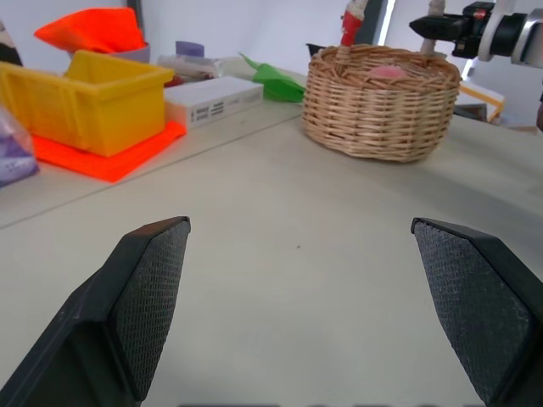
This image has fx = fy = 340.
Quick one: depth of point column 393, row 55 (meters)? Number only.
0.492
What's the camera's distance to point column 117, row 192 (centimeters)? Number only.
29.7
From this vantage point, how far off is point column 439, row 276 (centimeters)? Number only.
8.9
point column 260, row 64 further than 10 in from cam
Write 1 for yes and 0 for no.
1
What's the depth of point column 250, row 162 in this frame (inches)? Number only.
14.9
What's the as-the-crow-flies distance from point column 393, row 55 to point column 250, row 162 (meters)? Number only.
0.292
